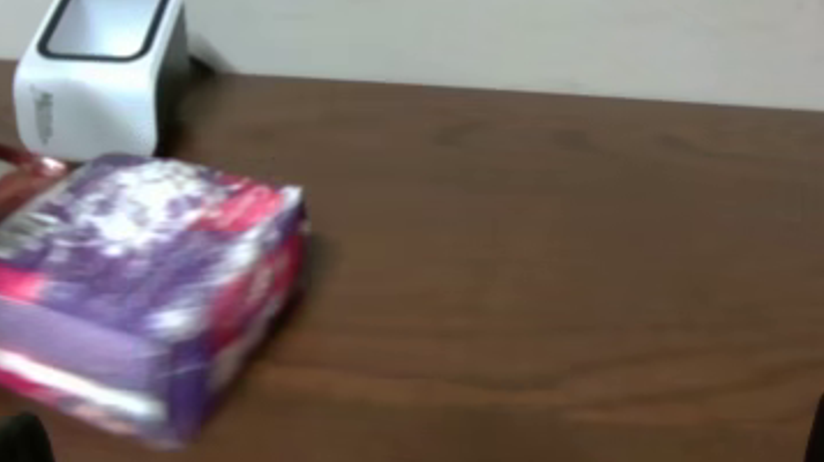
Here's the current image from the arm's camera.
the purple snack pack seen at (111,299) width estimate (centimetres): 12.0
